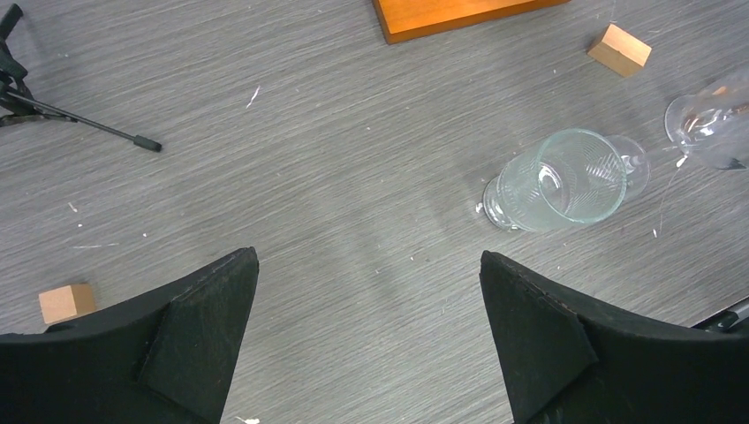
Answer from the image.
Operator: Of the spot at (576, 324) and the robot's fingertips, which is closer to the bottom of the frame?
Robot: The spot at (576, 324) is nearer the bottom of the frame than the robot's fingertips.
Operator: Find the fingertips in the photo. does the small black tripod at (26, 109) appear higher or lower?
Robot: In the photo, the small black tripod at (26, 109) appears higher than the fingertips.
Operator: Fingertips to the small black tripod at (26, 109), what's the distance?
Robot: 0.35 meters away.
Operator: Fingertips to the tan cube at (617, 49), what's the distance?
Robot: 0.39 meters away.
